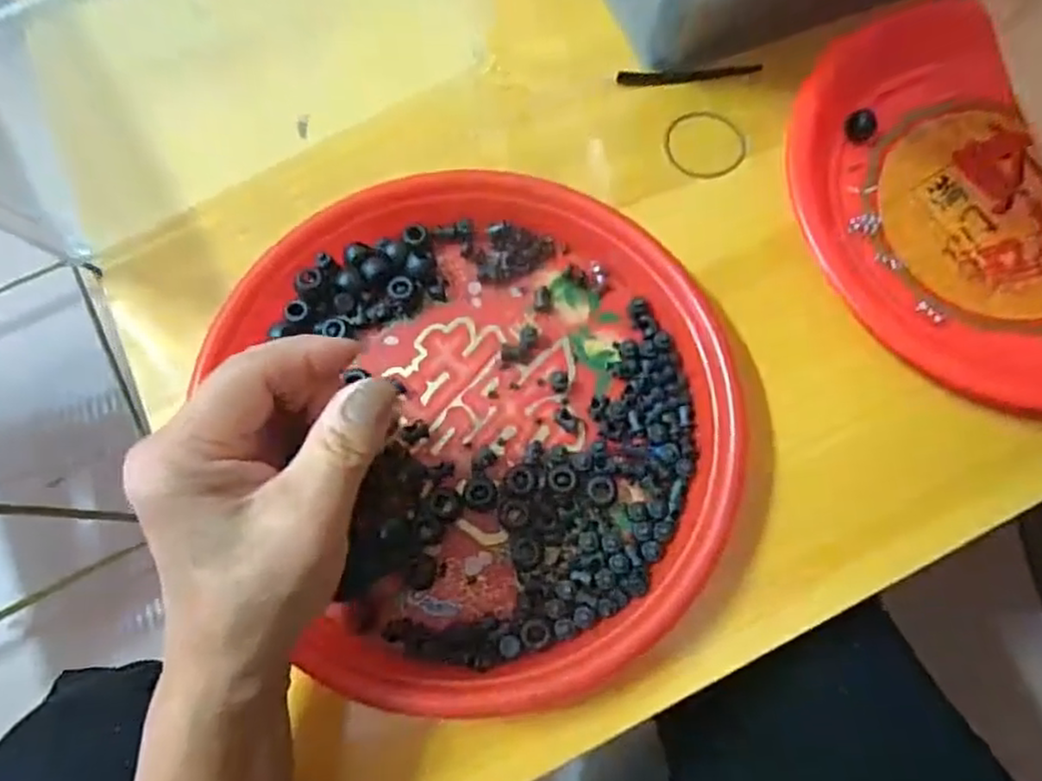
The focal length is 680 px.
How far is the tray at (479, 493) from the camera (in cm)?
31.1
